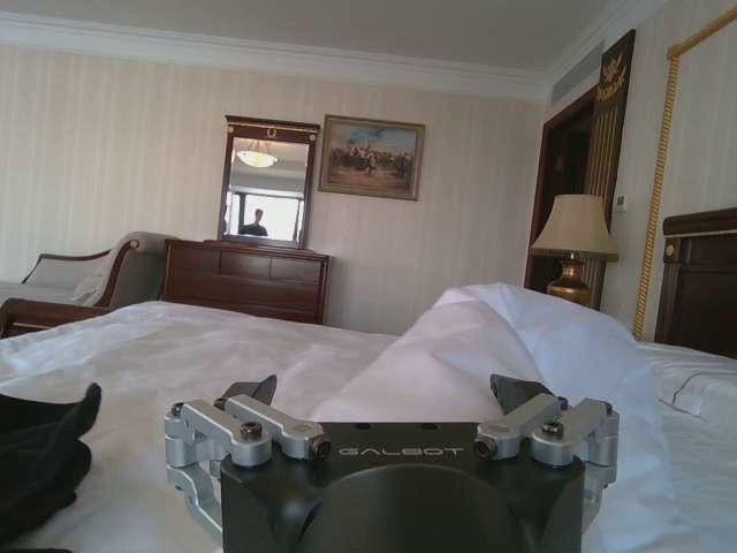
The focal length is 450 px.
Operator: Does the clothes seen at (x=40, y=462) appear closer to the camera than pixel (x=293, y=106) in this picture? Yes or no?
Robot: yes
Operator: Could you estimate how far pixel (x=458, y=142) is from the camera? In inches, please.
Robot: about 141.0 inches
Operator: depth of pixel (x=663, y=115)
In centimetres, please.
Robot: about 206.5 centimetres
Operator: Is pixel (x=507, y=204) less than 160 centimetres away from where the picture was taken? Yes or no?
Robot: no
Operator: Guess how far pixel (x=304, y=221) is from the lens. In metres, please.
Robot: about 3.570 metres
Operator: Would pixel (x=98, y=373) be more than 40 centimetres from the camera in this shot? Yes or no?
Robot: yes
